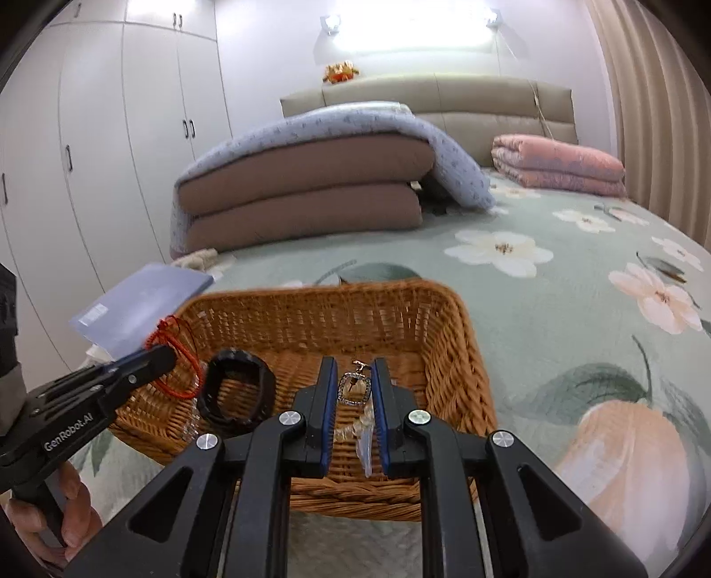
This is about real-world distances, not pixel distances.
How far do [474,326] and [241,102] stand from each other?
213.2 cm

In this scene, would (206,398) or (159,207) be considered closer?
(206,398)

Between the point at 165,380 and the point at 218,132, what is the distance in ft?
6.352

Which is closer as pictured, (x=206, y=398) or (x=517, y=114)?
(x=206, y=398)

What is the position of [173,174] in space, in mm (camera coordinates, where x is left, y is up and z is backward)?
(1013, 688, -1177)

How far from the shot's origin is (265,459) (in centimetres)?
5.8

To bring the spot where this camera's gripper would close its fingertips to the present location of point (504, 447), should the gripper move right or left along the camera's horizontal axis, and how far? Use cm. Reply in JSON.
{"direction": "right", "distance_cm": 4.0}

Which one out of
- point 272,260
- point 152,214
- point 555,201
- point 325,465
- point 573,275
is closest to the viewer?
point 325,465

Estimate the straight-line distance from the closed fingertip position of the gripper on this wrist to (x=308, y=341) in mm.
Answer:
138

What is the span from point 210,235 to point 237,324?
0.442 metres

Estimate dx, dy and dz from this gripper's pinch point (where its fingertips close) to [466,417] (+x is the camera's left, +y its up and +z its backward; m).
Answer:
(-0.058, -0.027, 0.004)

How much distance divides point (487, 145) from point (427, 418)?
5.406 feet

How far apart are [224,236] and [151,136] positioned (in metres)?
1.097

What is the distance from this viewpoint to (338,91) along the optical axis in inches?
49.95

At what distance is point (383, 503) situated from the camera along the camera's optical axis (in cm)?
9.0

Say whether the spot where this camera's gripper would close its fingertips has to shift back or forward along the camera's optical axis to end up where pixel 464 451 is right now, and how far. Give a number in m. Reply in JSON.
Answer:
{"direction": "back", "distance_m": 0.065}

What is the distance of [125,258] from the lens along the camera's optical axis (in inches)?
36.50

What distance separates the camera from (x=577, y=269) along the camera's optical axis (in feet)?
1.047

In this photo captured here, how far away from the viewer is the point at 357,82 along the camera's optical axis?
1244 millimetres

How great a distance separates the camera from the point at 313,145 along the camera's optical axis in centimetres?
51.3

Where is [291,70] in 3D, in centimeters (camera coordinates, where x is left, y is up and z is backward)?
(42.6, 154.4, -135.0)

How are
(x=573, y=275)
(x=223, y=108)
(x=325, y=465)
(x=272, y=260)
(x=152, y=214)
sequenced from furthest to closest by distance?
(x=223, y=108)
(x=152, y=214)
(x=272, y=260)
(x=573, y=275)
(x=325, y=465)

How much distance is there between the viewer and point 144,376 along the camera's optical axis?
123mm

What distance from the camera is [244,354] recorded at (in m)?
0.189

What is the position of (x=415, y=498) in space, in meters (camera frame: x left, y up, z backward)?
(-0.026, -0.085, -0.090)

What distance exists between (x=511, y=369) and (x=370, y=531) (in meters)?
0.173

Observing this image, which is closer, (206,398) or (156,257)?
(206,398)
